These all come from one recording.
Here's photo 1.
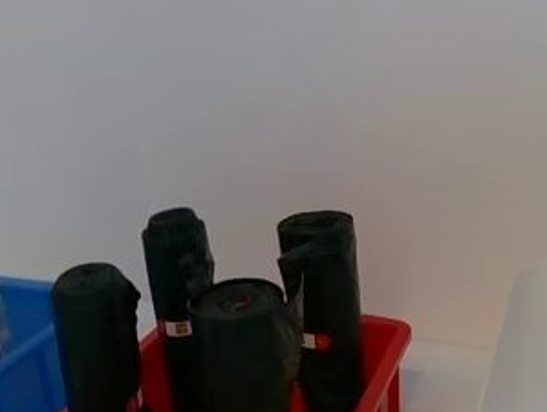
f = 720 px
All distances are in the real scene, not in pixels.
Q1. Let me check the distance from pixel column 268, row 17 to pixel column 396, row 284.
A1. 9.5 inches

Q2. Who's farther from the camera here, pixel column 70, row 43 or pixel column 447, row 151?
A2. Pixel column 70, row 43

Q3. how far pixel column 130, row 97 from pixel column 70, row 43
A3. 2.7 inches

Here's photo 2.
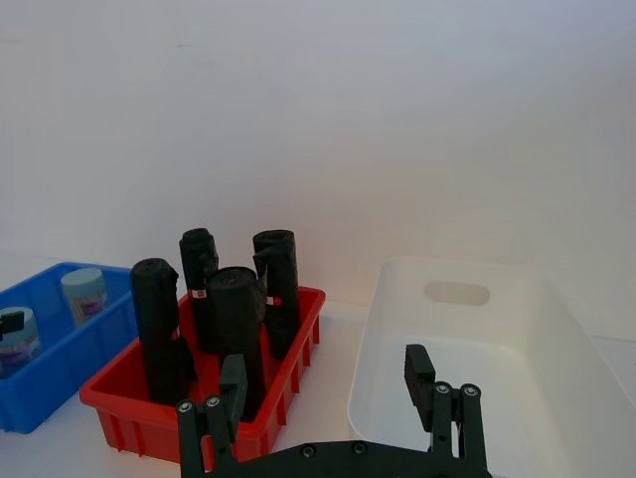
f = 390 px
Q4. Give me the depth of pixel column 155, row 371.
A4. 15.5 inches

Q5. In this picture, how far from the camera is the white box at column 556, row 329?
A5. 15.8 inches

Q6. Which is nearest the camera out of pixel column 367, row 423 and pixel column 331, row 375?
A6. Pixel column 367, row 423

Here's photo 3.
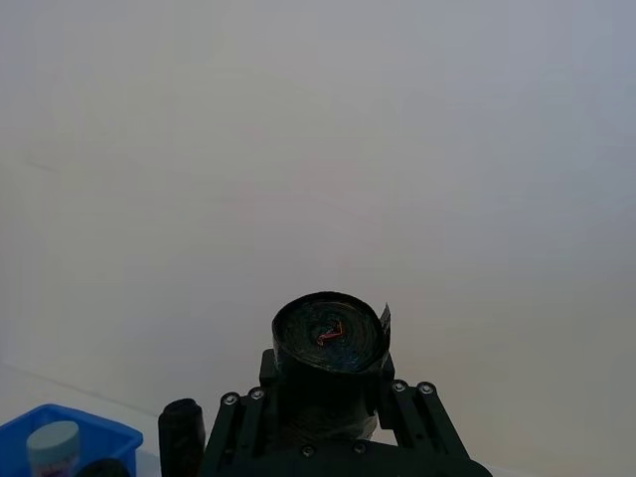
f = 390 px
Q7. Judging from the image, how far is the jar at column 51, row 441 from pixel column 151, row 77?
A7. 18.1 inches

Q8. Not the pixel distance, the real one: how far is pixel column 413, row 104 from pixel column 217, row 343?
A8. 15.7 inches

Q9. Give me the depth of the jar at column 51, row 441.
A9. 17.0 inches

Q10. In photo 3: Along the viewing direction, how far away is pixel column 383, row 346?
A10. 5.5 inches

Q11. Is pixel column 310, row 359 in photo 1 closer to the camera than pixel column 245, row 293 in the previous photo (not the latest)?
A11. No

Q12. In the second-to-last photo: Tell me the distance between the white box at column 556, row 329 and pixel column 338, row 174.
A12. 12.6 inches

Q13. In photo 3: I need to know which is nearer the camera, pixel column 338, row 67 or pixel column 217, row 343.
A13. Pixel column 338, row 67

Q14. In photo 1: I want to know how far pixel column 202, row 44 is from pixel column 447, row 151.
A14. 8.5 inches

